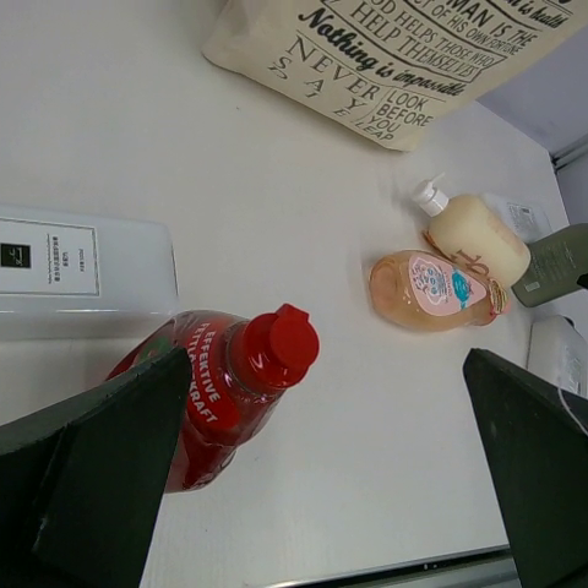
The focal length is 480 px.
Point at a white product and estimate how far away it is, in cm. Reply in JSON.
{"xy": [33, 275], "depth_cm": 26.8}
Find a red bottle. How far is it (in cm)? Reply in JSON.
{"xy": [245, 361], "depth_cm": 17.0}
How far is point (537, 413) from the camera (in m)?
0.100
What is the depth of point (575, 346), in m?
0.652
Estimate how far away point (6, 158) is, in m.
0.326
